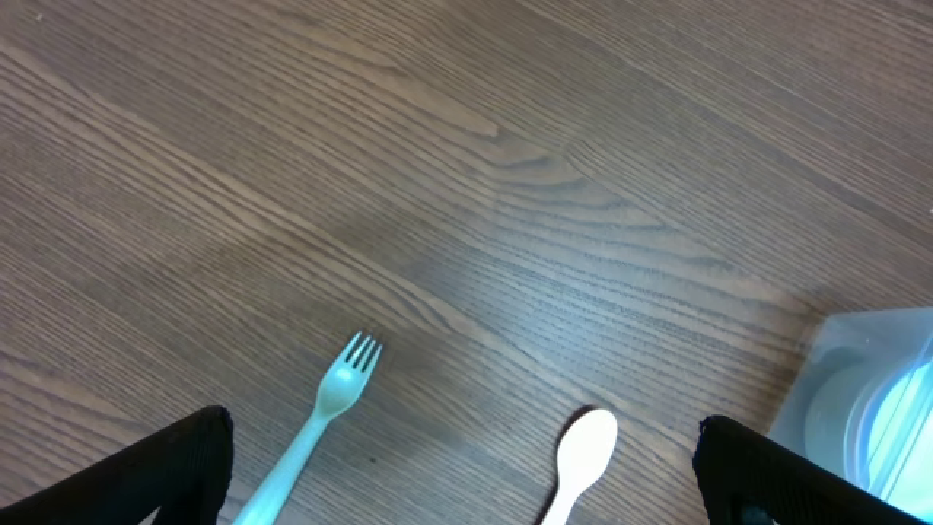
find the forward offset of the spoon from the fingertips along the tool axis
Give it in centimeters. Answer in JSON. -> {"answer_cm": 15.3}
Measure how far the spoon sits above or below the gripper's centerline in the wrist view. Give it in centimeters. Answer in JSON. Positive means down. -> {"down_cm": 16.6}
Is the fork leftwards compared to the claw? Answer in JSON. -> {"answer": true}
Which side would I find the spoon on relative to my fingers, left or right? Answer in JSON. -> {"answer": "right"}
